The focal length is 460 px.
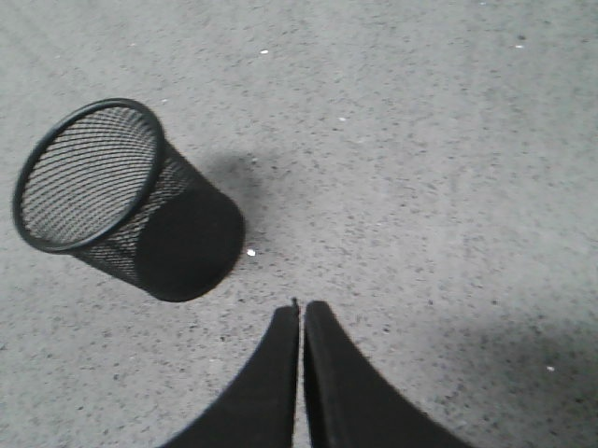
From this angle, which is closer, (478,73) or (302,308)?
(302,308)

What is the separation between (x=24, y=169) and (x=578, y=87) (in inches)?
12.43

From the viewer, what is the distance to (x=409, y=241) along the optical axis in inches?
10.22

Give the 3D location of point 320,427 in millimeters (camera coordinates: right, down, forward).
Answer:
(3, 37, 81)

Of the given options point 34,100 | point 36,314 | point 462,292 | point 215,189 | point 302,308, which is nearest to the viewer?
point 462,292

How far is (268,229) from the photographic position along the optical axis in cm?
29.5

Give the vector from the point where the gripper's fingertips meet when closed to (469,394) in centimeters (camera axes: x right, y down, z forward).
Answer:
(7.8, 5.3, 9.9)

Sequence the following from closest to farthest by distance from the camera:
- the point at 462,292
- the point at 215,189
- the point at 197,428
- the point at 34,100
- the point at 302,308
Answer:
1. the point at 197,428
2. the point at 462,292
3. the point at 302,308
4. the point at 215,189
5. the point at 34,100

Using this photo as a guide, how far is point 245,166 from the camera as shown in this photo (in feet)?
1.07

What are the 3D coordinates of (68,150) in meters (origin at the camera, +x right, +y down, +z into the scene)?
(-0.133, -0.036, 0.262)

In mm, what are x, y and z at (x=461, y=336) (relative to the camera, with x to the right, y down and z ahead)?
(79, 61, 229)

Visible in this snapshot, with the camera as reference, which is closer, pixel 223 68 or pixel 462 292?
pixel 462 292

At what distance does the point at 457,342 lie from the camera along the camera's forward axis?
228 mm

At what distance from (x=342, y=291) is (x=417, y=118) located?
124 millimetres

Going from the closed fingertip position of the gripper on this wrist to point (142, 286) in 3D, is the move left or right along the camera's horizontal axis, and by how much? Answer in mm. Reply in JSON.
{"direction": "left", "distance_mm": 93}

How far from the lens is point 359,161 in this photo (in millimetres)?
296

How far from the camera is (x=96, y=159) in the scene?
27.5 cm

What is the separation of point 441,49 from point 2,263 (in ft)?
1.20

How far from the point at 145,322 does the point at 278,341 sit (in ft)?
0.74

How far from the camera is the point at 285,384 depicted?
7.8cm

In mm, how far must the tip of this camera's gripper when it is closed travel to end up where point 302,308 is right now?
146

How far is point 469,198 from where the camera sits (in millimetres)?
260

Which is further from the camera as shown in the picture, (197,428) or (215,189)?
(215,189)

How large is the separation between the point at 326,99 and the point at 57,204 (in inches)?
7.36

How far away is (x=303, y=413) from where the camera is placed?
0.10 metres

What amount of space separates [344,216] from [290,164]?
58 millimetres

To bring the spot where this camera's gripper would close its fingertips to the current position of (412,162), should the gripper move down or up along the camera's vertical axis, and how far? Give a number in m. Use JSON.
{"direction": "up", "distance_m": 0.064}
